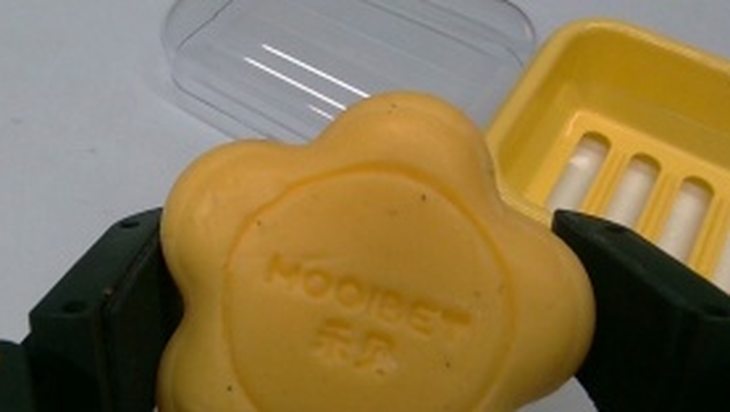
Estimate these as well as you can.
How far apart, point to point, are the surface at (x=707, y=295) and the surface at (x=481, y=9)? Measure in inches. about 8.2 in
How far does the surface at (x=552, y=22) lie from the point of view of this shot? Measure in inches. about 10.1 in
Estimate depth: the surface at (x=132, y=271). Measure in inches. about 2.8 in
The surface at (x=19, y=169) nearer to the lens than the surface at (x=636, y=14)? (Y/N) Y
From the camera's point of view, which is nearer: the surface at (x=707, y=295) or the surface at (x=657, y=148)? the surface at (x=707, y=295)
